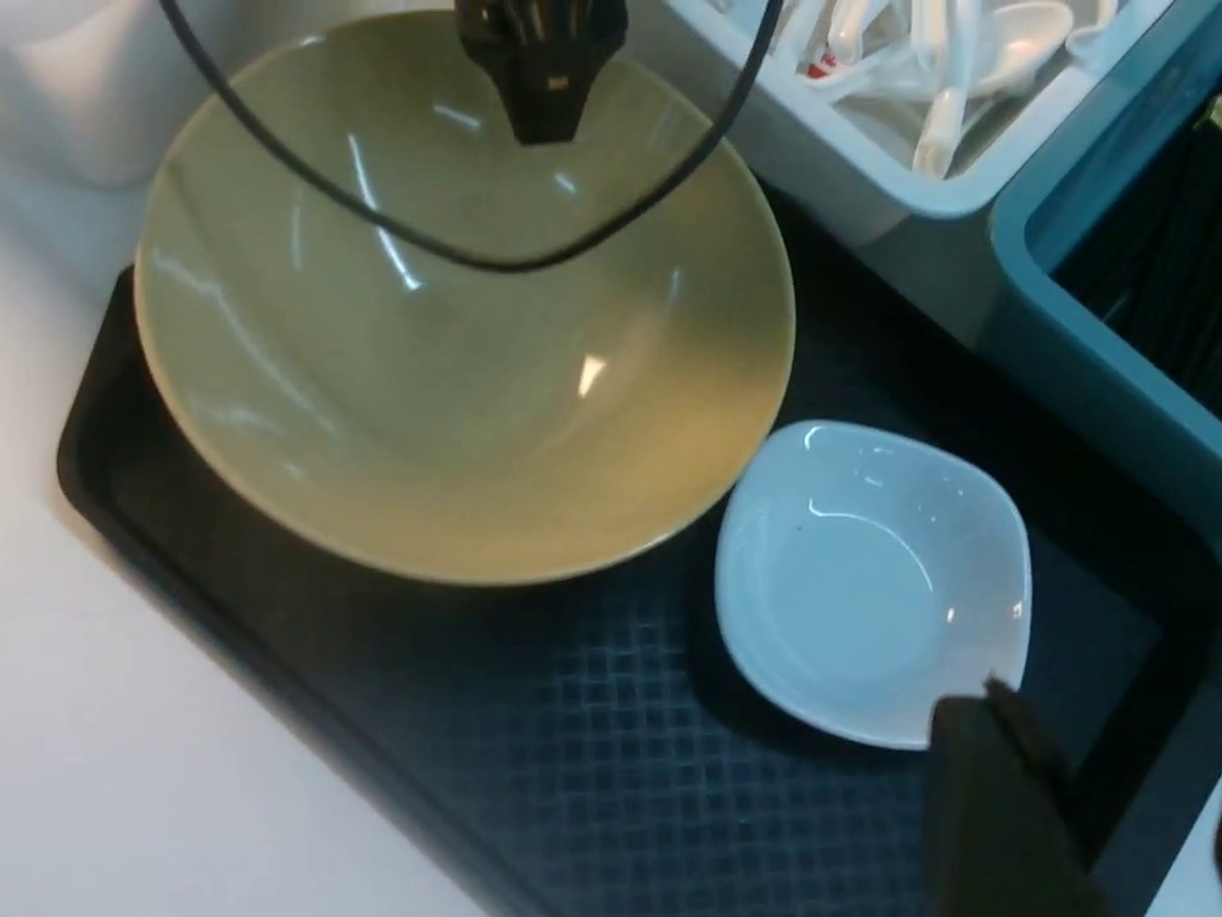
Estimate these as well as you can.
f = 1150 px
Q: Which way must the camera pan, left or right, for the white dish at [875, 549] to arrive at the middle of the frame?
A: Right
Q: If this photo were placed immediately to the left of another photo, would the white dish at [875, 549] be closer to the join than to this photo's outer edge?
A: Yes
